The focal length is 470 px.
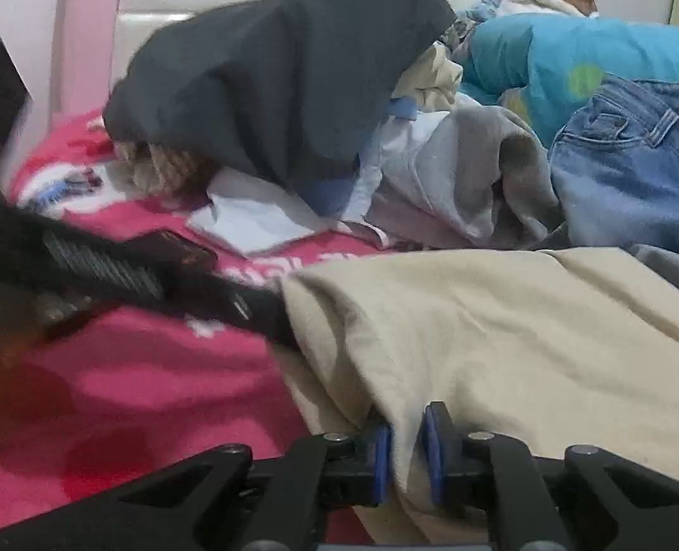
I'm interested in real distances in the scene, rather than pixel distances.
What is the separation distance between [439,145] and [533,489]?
37.6 cm

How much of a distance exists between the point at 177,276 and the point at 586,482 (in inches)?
5.36

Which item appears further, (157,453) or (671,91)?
(671,91)

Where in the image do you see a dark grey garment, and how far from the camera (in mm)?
[280,81], 398 mm

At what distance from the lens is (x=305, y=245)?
0.41 metres

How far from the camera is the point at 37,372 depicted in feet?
0.75

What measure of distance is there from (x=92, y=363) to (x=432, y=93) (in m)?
0.42

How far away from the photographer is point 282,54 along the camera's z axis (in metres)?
0.39

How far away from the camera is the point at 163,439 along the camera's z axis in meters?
0.20

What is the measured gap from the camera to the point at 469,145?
0.39 metres

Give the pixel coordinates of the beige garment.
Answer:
(554, 346)

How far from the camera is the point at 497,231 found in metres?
0.41

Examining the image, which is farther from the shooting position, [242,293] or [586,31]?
[586,31]

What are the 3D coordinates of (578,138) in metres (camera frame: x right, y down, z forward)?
(0.241, -0.146, 0.429)

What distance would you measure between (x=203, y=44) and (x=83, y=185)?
0.660 ft

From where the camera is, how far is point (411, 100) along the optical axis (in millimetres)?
444

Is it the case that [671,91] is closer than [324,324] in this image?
No

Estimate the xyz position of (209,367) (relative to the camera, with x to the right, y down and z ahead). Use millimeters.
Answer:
(-74, 51, 258)

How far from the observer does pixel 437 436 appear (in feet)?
0.33
